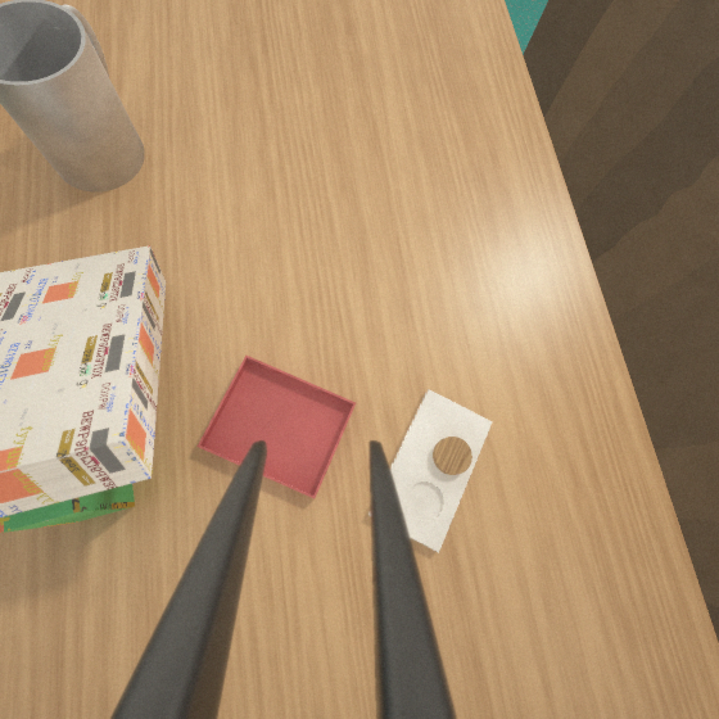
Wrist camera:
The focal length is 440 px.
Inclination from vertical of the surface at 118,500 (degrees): 0
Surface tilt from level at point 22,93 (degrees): 90
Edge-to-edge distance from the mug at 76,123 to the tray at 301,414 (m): 0.21
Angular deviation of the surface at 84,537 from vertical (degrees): 90
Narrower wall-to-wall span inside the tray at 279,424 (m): 0.08
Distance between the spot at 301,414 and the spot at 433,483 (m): 0.12
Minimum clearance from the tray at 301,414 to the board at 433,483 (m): 0.04
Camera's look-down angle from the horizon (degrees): 73
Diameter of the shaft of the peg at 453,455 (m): 0.03
